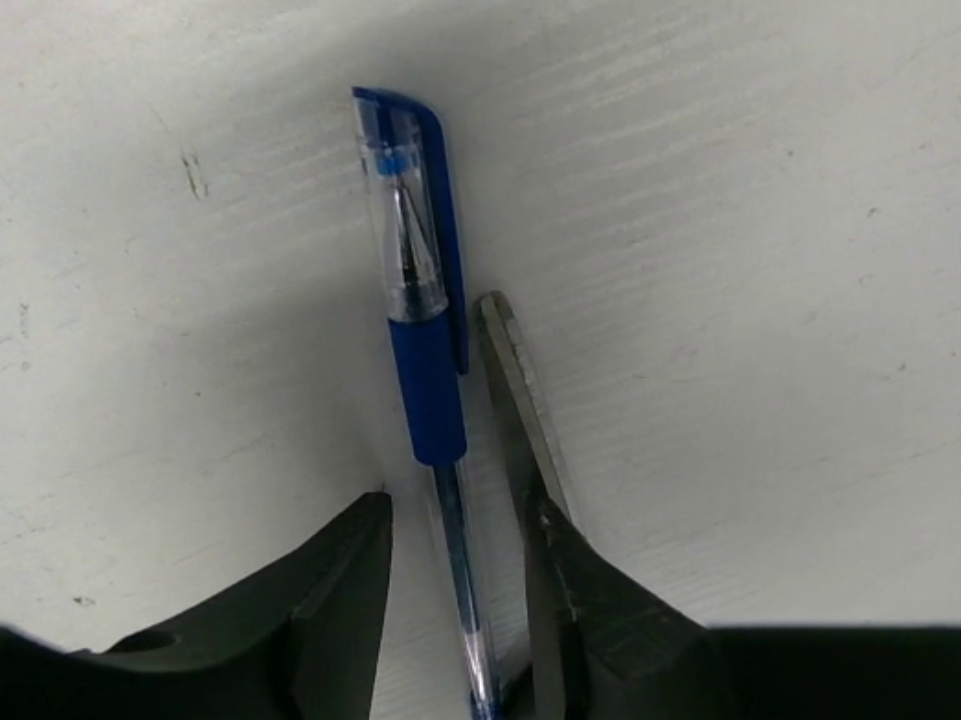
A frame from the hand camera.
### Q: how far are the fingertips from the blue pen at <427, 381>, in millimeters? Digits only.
35

